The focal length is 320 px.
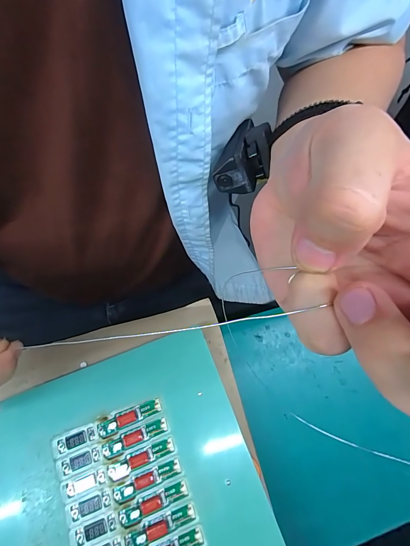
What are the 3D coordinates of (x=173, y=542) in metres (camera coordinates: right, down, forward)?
(-0.025, 0.210, 0.256)

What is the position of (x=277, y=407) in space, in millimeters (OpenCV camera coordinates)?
(69, 129, 315)

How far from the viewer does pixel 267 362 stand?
0.325 meters

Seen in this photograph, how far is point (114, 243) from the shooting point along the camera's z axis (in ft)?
0.994

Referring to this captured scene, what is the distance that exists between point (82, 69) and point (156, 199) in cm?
11.2

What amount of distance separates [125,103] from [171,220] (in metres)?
0.114

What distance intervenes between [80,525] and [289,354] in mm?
229

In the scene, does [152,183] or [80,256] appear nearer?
[152,183]

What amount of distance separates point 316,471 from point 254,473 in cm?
7.6

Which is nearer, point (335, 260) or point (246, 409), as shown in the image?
point (335, 260)

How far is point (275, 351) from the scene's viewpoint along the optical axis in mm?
328

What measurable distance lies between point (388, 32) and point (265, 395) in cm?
32.6

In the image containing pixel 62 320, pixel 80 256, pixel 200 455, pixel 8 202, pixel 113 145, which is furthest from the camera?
pixel 62 320

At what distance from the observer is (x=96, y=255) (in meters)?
0.313

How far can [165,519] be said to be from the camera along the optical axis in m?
0.261

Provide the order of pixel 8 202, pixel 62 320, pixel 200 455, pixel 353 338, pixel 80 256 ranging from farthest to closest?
pixel 62 320
pixel 80 256
pixel 200 455
pixel 8 202
pixel 353 338

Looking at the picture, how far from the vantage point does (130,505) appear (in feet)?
0.862

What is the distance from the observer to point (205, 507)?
0.263 metres

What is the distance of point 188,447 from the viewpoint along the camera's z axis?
277 millimetres

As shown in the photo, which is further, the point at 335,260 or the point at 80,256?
the point at 80,256

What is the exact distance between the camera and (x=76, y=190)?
9.49 inches

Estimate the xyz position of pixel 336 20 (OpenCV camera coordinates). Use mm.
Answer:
(95, -182, 226)

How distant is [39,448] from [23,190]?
0.708 ft
